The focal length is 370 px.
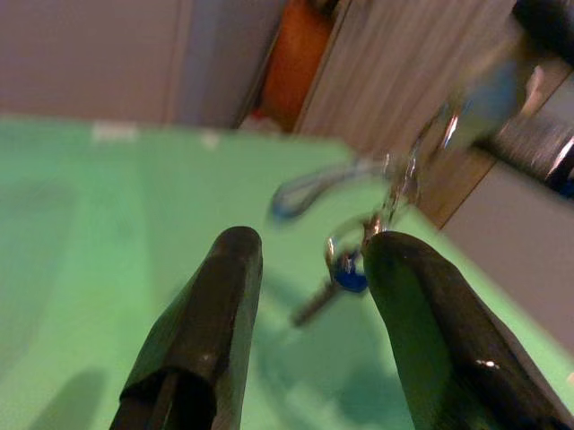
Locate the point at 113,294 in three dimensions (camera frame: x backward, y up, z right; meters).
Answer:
(-0.232, -0.050, -0.113)

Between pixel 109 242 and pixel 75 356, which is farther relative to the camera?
pixel 109 242

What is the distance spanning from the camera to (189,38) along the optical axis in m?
0.889

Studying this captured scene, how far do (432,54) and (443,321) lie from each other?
868mm

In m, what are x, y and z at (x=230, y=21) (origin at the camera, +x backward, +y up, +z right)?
(-0.929, 0.501, -0.153)

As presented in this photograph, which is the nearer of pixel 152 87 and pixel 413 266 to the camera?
pixel 413 266

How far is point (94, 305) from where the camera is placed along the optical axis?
222mm

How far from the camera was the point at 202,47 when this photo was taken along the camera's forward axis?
922mm

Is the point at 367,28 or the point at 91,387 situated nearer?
the point at 91,387

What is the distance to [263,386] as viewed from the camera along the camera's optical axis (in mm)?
223

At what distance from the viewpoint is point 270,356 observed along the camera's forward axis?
0.240 m

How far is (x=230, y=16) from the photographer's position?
920 mm

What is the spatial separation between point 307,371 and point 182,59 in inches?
34.51

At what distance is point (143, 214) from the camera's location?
0.984 ft

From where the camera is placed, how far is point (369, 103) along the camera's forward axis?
2.898ft

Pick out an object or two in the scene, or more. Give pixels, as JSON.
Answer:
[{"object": "blue-headed key", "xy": [349, 275]}]

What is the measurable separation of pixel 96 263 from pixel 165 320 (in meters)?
0.211
